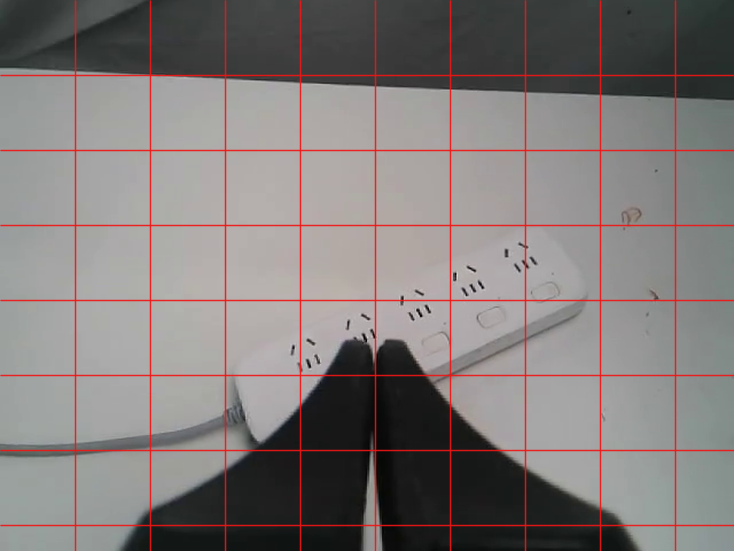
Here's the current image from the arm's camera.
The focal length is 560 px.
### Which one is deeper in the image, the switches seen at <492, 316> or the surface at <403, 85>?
surface at <403, 85>

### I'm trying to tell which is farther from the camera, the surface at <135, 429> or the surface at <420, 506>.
surface at <135, 429>

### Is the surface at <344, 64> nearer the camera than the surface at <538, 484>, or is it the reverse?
surface at <538, 484>

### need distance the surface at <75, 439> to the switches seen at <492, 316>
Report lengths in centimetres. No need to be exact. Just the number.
32

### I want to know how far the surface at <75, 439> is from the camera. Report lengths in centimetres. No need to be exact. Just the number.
42

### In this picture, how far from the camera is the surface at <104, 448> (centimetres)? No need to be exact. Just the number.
41

